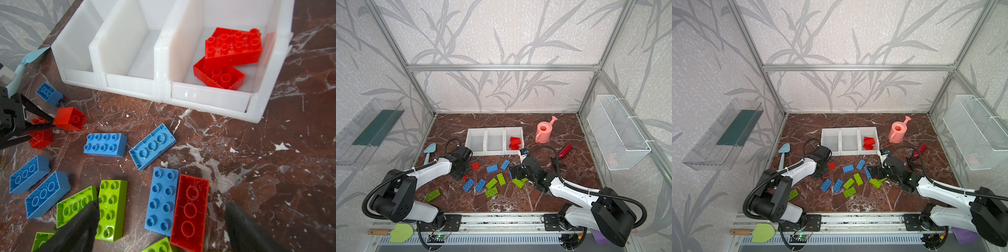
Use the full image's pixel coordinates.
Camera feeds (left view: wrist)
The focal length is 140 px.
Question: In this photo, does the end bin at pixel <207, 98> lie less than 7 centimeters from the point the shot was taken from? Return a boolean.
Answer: false

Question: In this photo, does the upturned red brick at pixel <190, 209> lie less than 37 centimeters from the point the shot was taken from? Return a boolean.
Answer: true

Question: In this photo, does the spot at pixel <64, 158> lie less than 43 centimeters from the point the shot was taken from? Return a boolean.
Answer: true

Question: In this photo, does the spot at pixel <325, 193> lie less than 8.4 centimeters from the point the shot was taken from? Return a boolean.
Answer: false

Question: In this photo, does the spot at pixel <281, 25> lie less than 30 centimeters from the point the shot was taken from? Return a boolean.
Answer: true

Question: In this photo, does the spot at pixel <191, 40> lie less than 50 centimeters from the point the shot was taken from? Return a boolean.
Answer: true

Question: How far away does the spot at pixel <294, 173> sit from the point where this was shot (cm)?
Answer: about 15.7 centimeters

